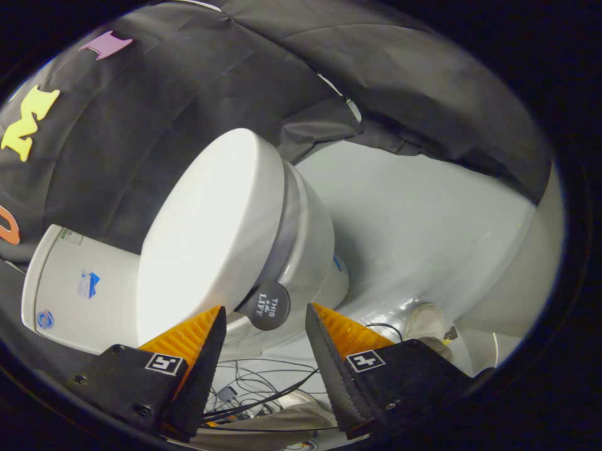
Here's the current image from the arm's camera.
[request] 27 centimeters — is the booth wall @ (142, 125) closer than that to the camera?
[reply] No
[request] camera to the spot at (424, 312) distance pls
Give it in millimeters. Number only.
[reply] 308
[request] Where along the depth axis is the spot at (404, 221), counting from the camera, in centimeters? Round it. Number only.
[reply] 48
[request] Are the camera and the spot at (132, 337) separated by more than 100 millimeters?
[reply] Yes
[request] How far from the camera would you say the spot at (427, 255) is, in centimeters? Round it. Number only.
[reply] 41
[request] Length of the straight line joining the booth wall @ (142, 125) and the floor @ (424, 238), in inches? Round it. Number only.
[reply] 41
